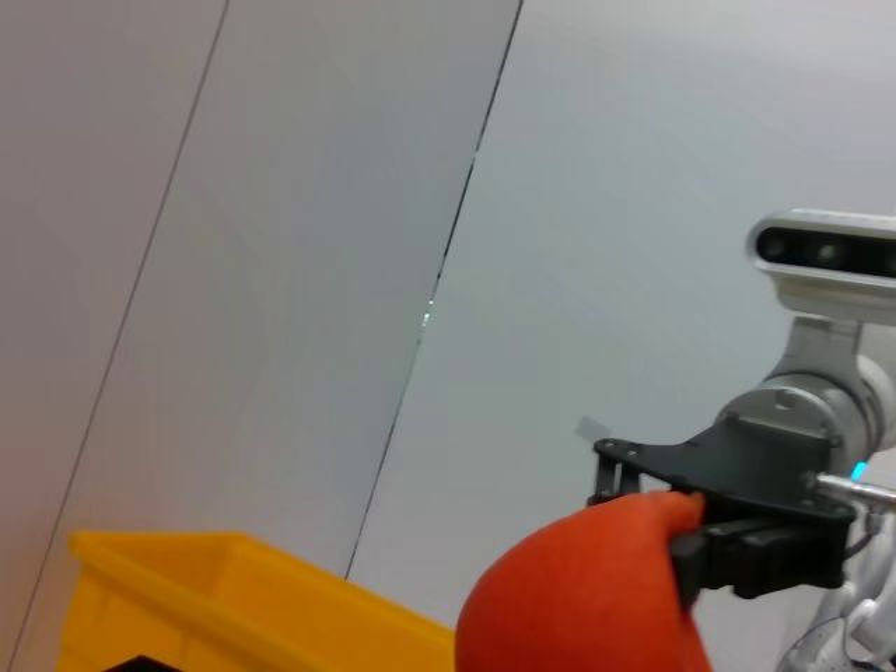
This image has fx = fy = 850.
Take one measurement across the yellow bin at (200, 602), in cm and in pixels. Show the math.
True size: about 17.8 cm
Edge pixels: (73, 602), (389, 602)
Size in the image = 389 - 73 = 316 px
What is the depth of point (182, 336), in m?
0.566
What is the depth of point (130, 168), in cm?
49.2
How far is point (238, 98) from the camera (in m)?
0.563
